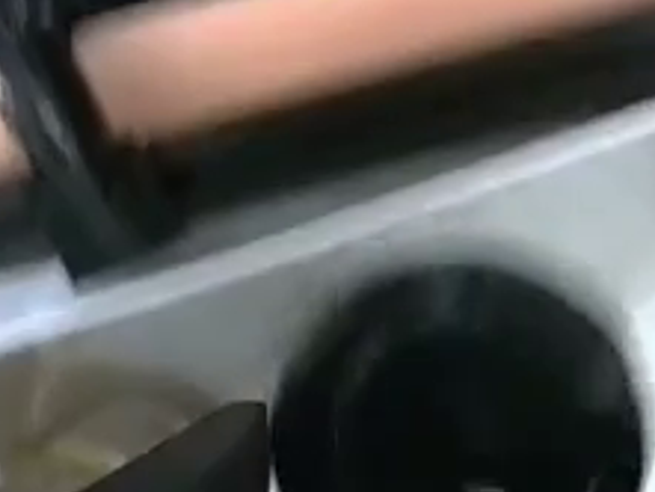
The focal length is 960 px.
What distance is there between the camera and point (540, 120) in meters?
0.20

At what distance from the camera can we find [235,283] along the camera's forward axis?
0.20 m

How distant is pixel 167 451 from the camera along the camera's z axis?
0.09 m

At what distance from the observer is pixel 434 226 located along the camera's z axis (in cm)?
20.4

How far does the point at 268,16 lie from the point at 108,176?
0.155ft

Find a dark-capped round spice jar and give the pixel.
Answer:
(457, 440)

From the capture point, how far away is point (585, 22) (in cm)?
19.3

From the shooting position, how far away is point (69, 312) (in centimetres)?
20.8

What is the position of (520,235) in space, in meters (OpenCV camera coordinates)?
(0.042, -0.002, 0.206)

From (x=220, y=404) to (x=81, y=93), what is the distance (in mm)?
77

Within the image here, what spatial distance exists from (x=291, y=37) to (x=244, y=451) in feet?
0.40

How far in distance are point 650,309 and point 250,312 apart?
0.290 feet

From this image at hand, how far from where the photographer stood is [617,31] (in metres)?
0.19

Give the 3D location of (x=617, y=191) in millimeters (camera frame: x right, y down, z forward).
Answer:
(64, -12, 204)

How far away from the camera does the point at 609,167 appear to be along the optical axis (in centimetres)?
20.2
